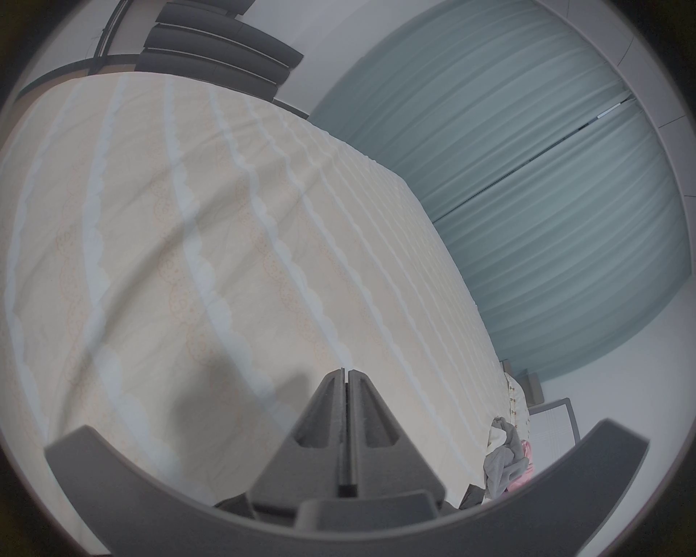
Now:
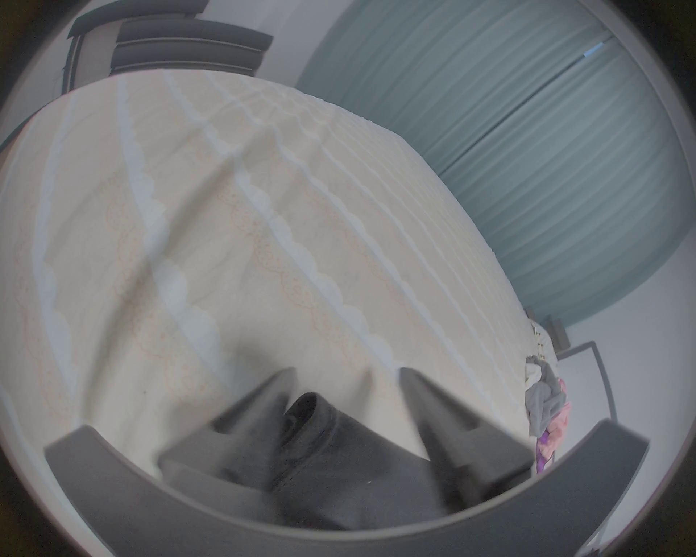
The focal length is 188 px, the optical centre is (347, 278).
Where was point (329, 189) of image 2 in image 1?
[294, 257]
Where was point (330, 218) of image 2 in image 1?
[283, 297]
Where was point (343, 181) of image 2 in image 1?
[315, 243]
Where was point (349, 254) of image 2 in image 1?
[295, 342]
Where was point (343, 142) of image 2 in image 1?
[332, 190]
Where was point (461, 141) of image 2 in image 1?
[461, 192]
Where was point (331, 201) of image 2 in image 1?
[292, 273]
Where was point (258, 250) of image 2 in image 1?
[191, 341]
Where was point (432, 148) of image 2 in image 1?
[432, 195]
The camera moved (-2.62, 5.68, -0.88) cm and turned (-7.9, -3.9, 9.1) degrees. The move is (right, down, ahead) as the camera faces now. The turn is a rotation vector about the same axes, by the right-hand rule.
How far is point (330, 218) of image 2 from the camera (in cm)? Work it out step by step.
Match in image 1: (283, 297)
Lens distortion: small
With the camera's turn undone = (283, 297) rotated by (7.9, 3.9, -9.1) degrees = (299, 280)
Parallax in y = 280 - 218 = 62 px
Pixels from centre = 280 - 278 = 2 px
Depth = (focal length * move down - pixels from centre * move ahead) / parallax = (188 * 5.68 - 2 * (-0.88)) / 62 = (1067.84 - (-1.76)) / 62 = 1069.6 / 62 = 17.3 cm
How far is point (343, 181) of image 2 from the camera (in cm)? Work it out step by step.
Match in image 1: (315, 243)
Lens distortion: too large to triangulate
Estimated depth: about 21.9 cm
